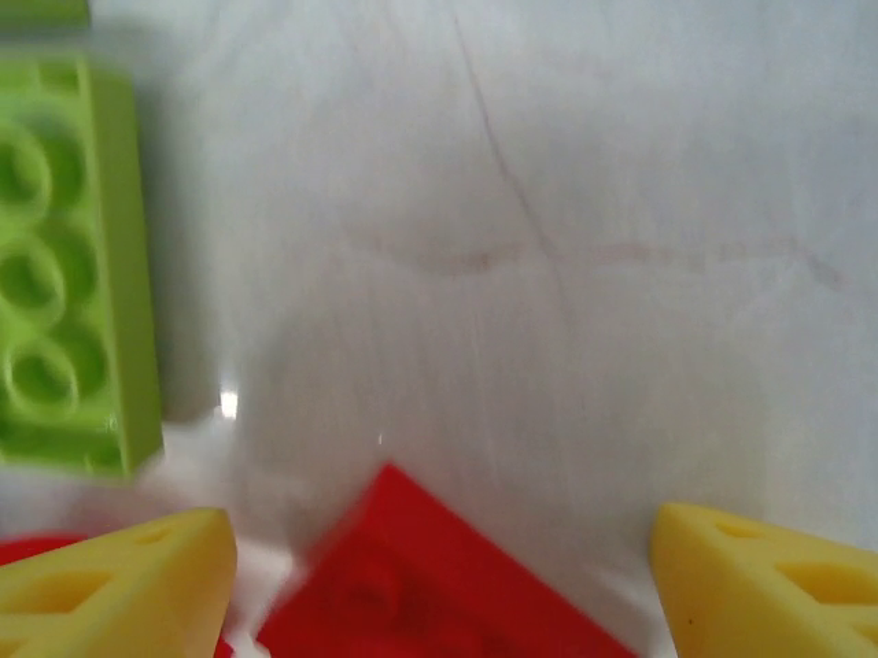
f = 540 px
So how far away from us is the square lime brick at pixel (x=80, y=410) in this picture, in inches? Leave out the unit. 3.5
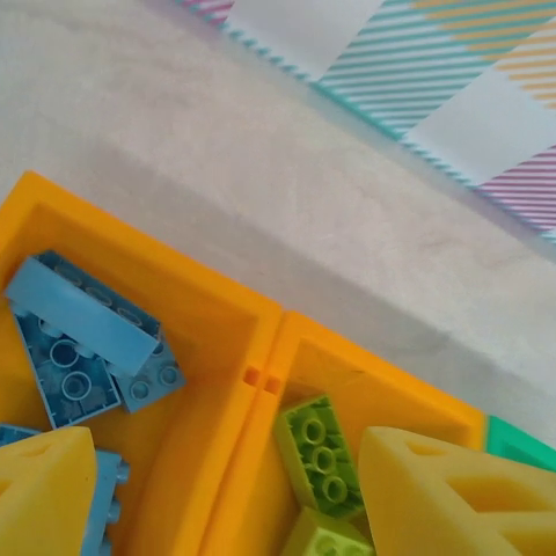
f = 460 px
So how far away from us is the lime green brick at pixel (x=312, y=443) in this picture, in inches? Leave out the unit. 9.6
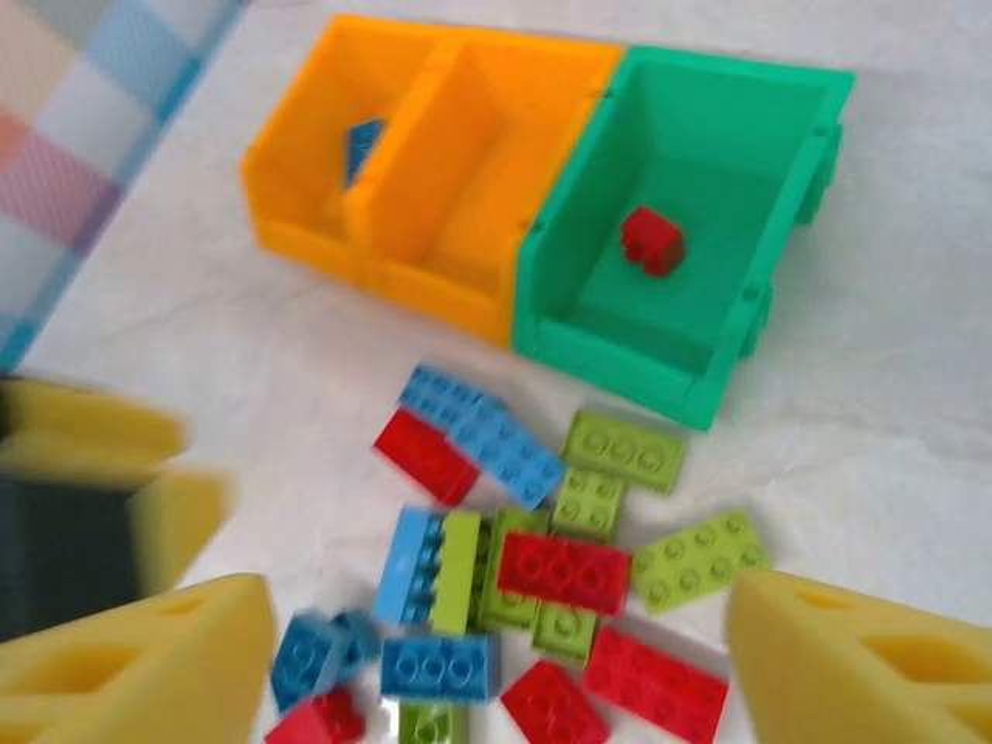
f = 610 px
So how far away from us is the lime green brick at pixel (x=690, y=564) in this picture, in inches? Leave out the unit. 11.8
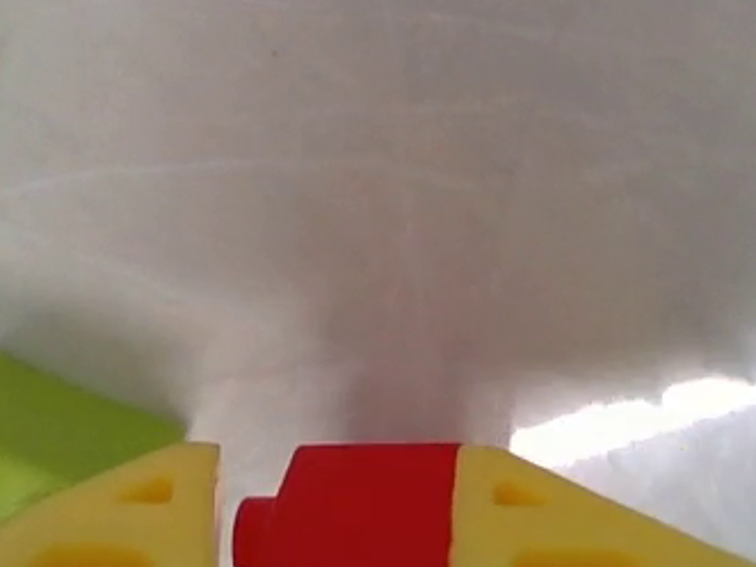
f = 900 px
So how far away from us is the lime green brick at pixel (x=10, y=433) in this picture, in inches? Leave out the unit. 4.4
